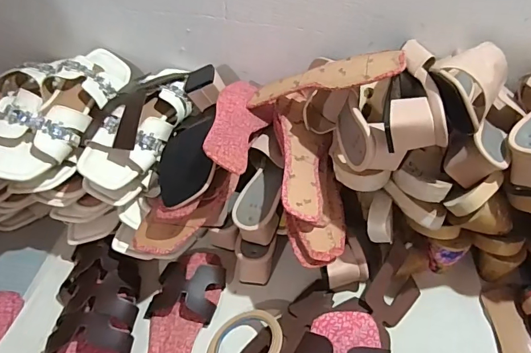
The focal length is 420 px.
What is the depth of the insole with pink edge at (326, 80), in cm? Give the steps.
Edge pixels: (255, 93), (405, 61)
Actual size ≈ 20.8 cm
Size in the image = √((405 - 255)² + (93 - 61)²) = 153 px
Depth = focal length × actual size / size in the image = 420 × 20.8 / 153 = 57.1 cm
